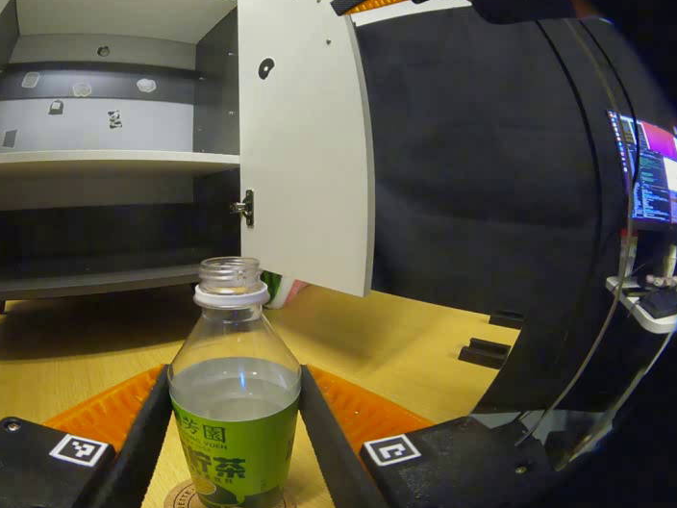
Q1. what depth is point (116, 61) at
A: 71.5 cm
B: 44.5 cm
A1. B

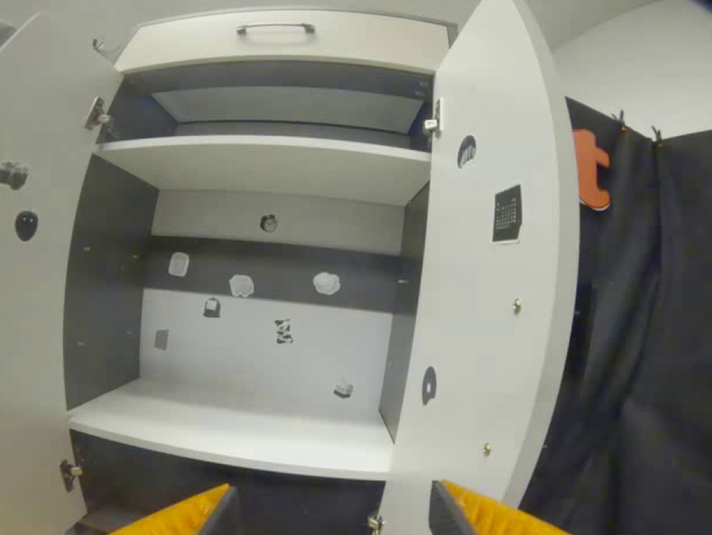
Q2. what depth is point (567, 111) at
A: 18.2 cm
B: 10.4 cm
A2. A

